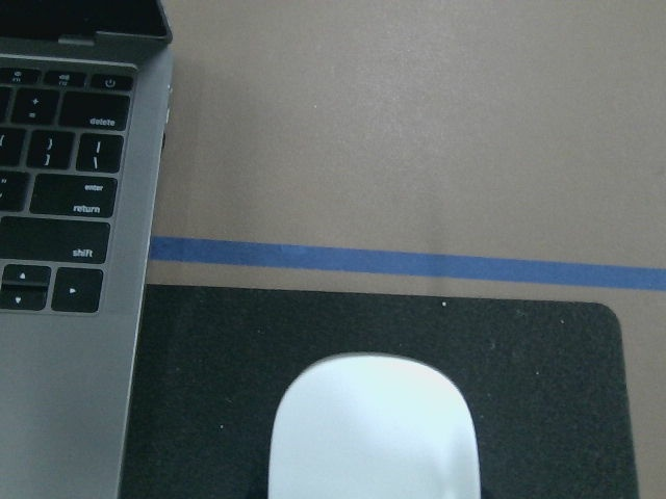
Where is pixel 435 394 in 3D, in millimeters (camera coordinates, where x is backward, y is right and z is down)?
(-148, 31, 44)

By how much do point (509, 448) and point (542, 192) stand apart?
0.363ft

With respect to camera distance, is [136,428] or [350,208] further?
[350,208]

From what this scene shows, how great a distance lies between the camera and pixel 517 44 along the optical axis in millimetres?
234

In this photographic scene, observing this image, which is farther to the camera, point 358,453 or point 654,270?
point 654,270

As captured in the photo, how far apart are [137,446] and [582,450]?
17.3cm

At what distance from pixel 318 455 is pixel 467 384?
76 millimetres

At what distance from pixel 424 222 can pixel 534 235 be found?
0.049 metres

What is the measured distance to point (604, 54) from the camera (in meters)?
0.237

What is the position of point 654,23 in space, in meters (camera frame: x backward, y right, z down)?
(-0.244, 0.164, -0.116)

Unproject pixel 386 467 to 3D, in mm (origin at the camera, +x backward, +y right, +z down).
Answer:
(-146, 16, 66)

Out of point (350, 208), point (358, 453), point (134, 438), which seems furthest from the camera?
point (350, 208)

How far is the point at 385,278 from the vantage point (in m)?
0.203

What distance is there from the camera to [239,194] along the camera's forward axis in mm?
205

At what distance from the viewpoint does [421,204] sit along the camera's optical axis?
0.693ft

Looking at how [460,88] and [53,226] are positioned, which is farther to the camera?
[460,88]

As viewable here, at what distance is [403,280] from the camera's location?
203 mm

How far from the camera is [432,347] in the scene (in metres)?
0.197

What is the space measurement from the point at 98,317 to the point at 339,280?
3.69 inches

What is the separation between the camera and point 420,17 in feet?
0.765

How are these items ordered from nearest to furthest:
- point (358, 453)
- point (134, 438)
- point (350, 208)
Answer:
point (358, 453) < point (134, 438) < point (350, 208)

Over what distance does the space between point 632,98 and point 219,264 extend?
0.210m

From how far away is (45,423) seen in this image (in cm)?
17.1
